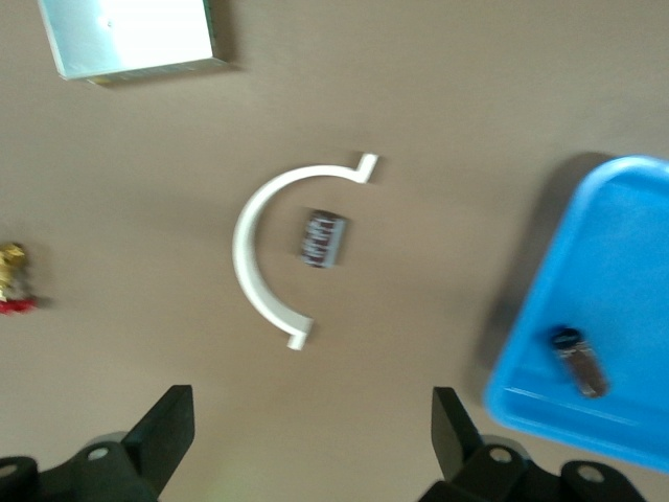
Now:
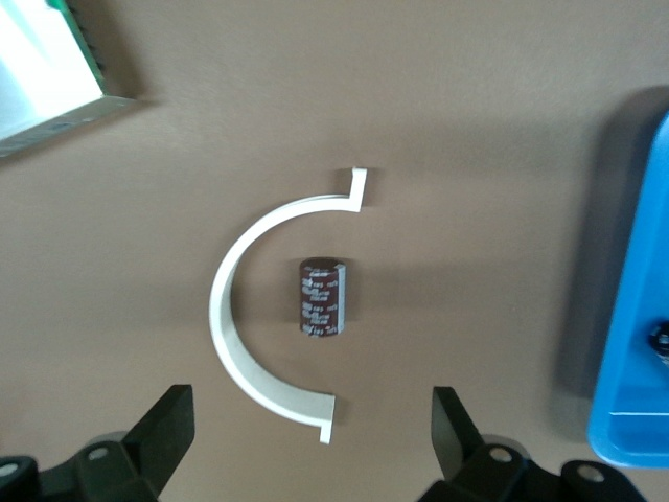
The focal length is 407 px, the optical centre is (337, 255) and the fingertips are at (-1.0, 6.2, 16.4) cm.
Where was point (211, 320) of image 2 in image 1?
[237, 234]
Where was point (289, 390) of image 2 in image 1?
[278, 305]
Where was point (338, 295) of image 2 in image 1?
[334, 240]
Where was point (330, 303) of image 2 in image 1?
[327, 244]
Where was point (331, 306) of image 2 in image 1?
[327, 246]
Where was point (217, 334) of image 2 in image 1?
[240, 246]
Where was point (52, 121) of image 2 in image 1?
[172, 65]
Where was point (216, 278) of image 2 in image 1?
[249, 206]
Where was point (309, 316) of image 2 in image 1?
[308, 249]
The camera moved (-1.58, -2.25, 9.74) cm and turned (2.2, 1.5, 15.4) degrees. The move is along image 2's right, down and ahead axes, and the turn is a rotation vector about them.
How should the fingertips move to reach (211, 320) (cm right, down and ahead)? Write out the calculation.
In image 1: (237, 234)
Lens distortion: small
Without the rotation = (237, 234) rotated by (-2.2, -1.5, -15.4) degrees = (226, 278)
Shift in y = 278 − 320 = -42 px
Pixels from centre = 278 − 255 = 23 px
Depth = (focal length × move down − pixels from centre × move ahead) / shift = (407 × (-2.25) − 23 × 9.74) / (-42) = (-915.75 − 224.02) / (-42) = -1139.77 / (-42) = 27.1 cm
Right of the camera = (x − centre x) × depth / focal length = (211 − 337) × 27.1 / 407 = -8.4 cm
Down from the camera = (y − centre y) × depth / focal length = (320 − 255) × 27.1 / 407 = 4.3 cm
Offset = (right, down, depth) − fingertips = (-8.4, 4.3, 27.1) − (-1.0, 6.2, 16.4) = (-7.4, -1.9, 10.7) cm
Between the fingers? no
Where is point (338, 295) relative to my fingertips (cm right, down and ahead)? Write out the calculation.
In image 1: (334, 240)
Lens distortion: small
Without the rotation = (334, 240) rotated by (-2.2, -1.5, -15.4) degrees = (322, 258)
Shift in y = 258 − 295 = -37 px
Pixels from centre = 258 − 255 = 3 px
Depth = (focal length × move down − pixels from centre × move ahead) / shift = (407 × (-2.25) − 3 × 9.74) / (-37) = (-915.75 − 29.22) / (-37) = -944.97 / (-37) = 25.5 cm
Right of the camera = (x − centre x) × depth / focal length = (338 − 337) × 25.5 / 407 = 0.1 cm
Down from the camera = (y − centre y) × depth / focal length = (295 − 255) × 25.5 / 407 = 2.5 cm
Offset = (right, down, depth) − fingertips = (0.1, 2.5, 25.5) − (-1.0, 6.2, 16.4) = (1.1, -3.7, 9.1) cm
Between the fingers? no
